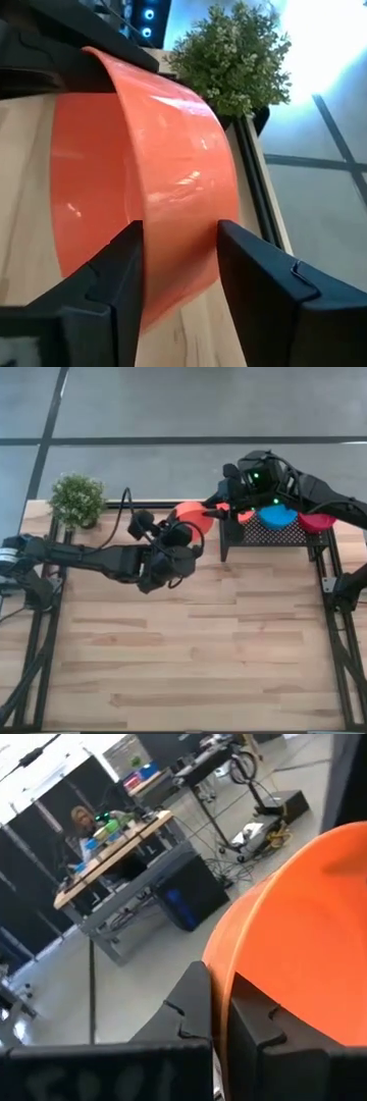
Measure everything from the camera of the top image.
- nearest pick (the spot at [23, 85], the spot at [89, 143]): spot at [23, 85]
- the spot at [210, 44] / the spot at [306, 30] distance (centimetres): 294.7
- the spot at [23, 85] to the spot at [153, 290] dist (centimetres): 10.0
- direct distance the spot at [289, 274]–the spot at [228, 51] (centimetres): 41.6
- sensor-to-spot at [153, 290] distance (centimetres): 9.8
